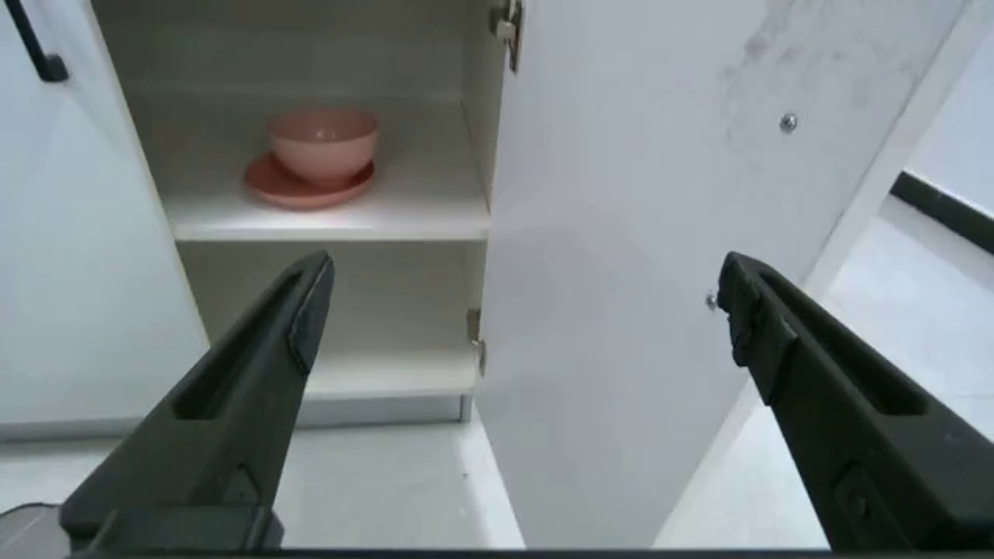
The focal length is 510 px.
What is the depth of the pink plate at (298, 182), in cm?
62.8
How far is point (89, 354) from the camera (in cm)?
61.0
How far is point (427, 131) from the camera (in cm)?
78.5
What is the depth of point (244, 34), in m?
0.84
